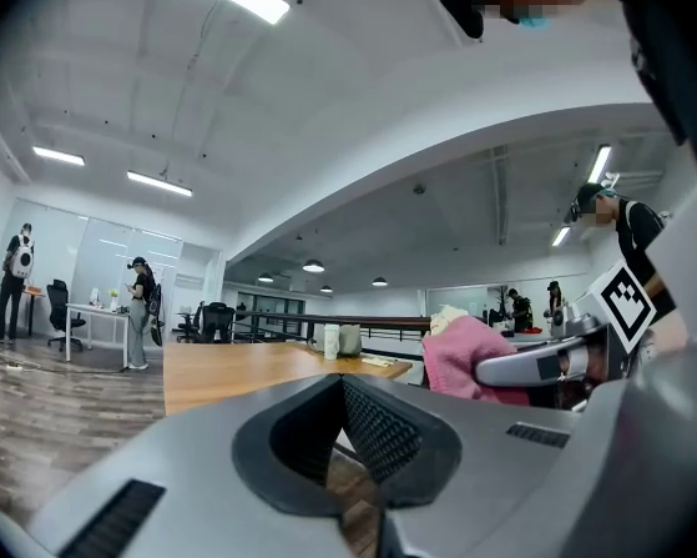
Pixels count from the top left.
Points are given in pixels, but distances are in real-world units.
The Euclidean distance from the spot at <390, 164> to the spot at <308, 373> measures 4.9 feet.
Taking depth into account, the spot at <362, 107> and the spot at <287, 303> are 19.1 feet apart.
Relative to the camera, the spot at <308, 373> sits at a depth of 2.3 feet.
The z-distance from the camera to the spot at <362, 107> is 5.7 feet.
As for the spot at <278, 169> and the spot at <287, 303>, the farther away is the spot at <287, 303>.
